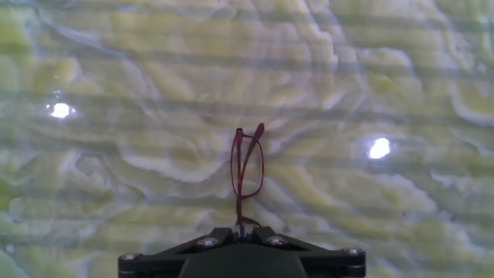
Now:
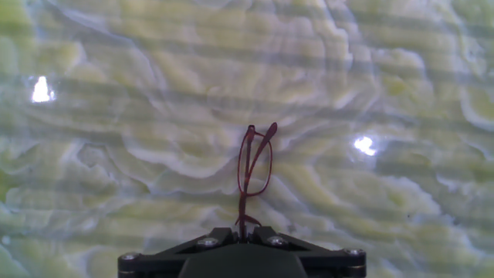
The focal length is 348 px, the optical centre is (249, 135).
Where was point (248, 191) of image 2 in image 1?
[243, 194]
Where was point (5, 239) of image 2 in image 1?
[8, 248]
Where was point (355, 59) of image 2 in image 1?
[341, 61]
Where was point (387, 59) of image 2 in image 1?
[373, 59]
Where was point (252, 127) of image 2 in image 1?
[240, 129]
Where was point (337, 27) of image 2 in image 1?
[321, 30]
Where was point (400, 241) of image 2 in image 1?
[397, 239]
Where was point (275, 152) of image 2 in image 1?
[266, 154]
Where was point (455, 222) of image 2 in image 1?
[452, 219]
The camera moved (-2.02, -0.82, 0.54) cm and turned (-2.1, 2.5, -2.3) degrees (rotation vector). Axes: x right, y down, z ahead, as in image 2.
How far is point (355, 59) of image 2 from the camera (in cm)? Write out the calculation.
In image 1: (341, 61)
Lens distortion: small
With the camera's turn undone = (341, 61) rotated by (2.1, -2.5, 2.3) degrees = (329, 52)
Parallax in x = 329 - 355 = -26 px
Pixels from centre = 329 - 249 = 80 px
Depth = (focal length * move right - pixels from centre * move ahead) / parallax = (348 * (-2.02) - 80 * 0.54) / (-26) = (-702.96 - 43.2) / (-26) = -746.16 / (-26) = 28.7 cm
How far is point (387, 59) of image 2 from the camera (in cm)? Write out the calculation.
In image 1: (373, 59)
Lens distortion: small
With the camera's turn undone = (373, 59) rotated by (2.1, -2.5, 2.3) degrees = (360, 51)
Parallax in x = 360 - 387 = -27 px
Pixels from centre = 360 - 249 = 111 px
Depth = (focal length * move right - pixels from centre * move ahead) / parallax = (348 * (-2.02) - 111 * 0.54) / (-27) = (-702.96 - 59.94) / (-27) = -762.9 / (-27) = 28.3 cm
